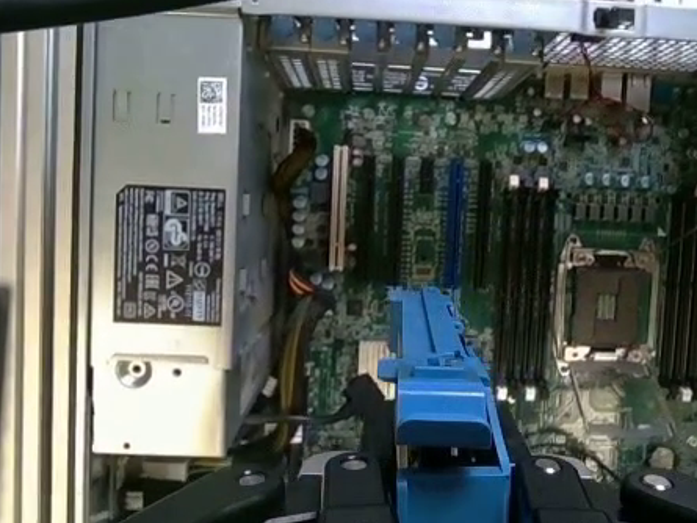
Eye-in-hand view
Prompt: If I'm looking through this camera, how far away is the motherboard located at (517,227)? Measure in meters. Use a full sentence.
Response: The range from the camera to the motherboard located at (517,227) is 0.434 metres.

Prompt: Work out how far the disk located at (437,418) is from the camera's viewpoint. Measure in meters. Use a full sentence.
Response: In camera coordinates, the disk located at (437,418) has a depth of 0.116 metres.

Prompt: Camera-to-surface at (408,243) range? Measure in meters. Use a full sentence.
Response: Seen from the camera, the surface at (408,243) lies at a depth of 0.439 metres.

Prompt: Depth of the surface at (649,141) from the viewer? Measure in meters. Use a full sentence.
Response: The surface at (649,141) is at a depth of 0.432 metres.

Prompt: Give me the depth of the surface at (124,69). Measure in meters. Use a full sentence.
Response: The surface at (124,69) appears at a camera distance of 0.285 metres.

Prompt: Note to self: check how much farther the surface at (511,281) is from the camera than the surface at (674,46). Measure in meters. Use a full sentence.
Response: The surface at (511,281) is more remote from the camera than the surface at (674,46) by 0.138 metres.

